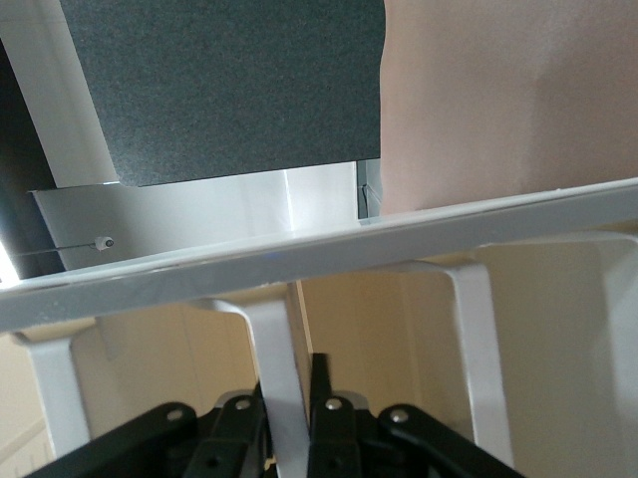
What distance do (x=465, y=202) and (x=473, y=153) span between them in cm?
4.4

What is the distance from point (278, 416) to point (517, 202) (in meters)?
0.10

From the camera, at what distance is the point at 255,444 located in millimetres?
100

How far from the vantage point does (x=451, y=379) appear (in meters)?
0.15

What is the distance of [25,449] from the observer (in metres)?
0.17

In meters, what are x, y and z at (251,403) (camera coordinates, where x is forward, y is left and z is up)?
(0.119, 0.022, -0.050)

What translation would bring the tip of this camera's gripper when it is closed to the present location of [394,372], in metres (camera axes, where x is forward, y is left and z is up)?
(0.032, -0.047, -0.004)

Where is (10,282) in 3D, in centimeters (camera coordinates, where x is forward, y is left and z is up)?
(11.7, 9.6, -1.2)

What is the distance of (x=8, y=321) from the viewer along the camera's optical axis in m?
0.12

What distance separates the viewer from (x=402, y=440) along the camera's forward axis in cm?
10.4

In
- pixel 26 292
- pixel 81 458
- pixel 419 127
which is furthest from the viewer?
pixel 419 127

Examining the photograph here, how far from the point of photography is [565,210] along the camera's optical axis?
12.1cm

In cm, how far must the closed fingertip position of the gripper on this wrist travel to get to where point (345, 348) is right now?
4.1

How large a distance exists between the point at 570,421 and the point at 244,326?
0.534 ft

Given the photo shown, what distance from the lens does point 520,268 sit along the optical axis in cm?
17.3

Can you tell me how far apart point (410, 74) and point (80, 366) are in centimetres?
41.4

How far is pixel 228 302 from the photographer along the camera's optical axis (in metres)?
0.12

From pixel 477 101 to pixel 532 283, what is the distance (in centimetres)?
17.2

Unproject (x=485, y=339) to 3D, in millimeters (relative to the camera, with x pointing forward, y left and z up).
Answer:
(127, -54, -32)

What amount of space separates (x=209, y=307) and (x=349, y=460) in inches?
2.40

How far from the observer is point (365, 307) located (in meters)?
0.19

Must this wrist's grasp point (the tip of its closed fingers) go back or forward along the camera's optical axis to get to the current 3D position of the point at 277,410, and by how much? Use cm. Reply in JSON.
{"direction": "back", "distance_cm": 4.2}

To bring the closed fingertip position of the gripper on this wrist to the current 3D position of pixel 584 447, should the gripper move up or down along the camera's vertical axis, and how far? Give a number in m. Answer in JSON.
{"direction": "down", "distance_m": 0.035}

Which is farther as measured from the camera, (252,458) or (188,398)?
(188,398)

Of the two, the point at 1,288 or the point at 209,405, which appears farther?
the point at 209,405

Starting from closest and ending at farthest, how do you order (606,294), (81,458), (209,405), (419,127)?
1. (81,458)
2. (606,294)
3. (209,405)
4. (419,127)

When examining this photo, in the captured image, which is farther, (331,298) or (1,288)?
(331,298)
